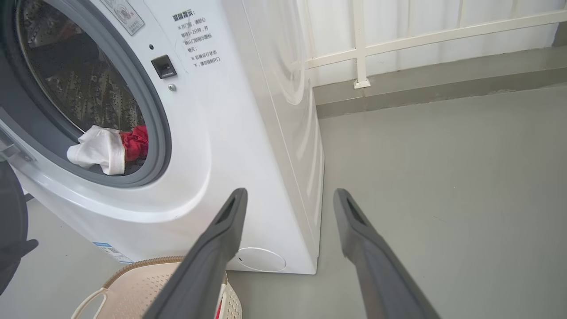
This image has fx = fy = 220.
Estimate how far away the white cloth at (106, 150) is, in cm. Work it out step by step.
Real span ≈ 8.3 cm
Edges: (75, 144), (124, 154)
Apparent span = √((124 - 75)² + (154 - 144)²) = 50 px
Distance from the camera = focal length · real span / apparent span = 220 · 8.3 / 50 = 36.5 cm
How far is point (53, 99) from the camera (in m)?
0.42
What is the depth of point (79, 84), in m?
0.53
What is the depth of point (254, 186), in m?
0.32
